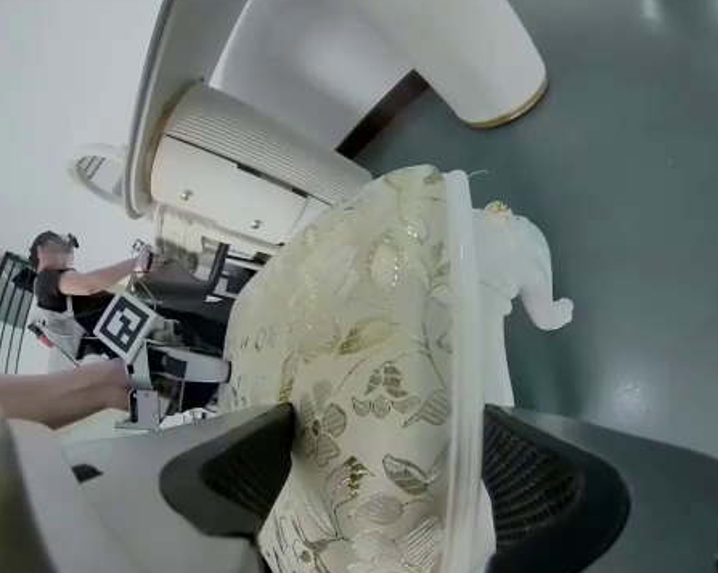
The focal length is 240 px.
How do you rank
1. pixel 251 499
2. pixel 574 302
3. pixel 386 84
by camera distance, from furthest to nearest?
pixel 386 84
pixel 574 302
pixel 251 499

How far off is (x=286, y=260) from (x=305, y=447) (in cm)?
9.8

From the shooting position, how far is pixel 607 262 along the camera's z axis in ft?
0.910

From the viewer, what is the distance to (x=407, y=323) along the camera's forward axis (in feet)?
0.271

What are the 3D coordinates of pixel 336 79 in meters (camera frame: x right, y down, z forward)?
(-0.106, -0.822, 0.805)

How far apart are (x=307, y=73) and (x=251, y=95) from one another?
0.261 m

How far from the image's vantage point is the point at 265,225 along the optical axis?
0.742m

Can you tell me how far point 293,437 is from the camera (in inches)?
3.63

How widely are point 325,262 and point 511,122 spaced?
67.1cm

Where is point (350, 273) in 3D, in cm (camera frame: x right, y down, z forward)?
(-0.4, -0.6, 10.6)

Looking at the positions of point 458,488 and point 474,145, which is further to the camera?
point 474,145

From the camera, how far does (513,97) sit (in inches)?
16.60

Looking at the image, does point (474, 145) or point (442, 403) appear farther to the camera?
point (474, 145)

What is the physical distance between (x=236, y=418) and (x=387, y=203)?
102mm

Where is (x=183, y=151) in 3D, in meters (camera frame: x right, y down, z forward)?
(-0.467, -0.355, 0.532)

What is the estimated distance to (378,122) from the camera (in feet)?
3.194

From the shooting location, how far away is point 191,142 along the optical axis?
1.748 ft

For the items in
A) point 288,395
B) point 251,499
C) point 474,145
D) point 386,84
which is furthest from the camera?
point 386,84

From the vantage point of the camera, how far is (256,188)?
25.83 inches

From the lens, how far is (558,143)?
37.8 centimetres

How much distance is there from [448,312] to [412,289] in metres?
0.016

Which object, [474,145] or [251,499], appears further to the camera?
[474,145]

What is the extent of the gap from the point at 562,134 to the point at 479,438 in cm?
62.7
